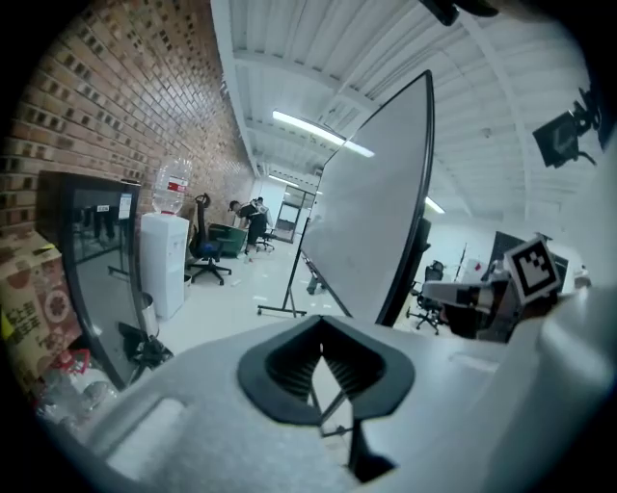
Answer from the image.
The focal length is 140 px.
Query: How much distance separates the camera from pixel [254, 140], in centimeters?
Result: About 293.5 centimeters.
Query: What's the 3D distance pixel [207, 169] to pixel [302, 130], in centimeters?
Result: About 183.3 centimeters.
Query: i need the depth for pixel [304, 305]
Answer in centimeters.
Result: About 181.0 centimeters.
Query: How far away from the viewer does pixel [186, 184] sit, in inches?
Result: About 32.3 inches.
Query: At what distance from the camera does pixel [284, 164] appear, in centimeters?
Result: About 381.0 centimeters.
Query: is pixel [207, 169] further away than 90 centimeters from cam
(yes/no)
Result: Yes.
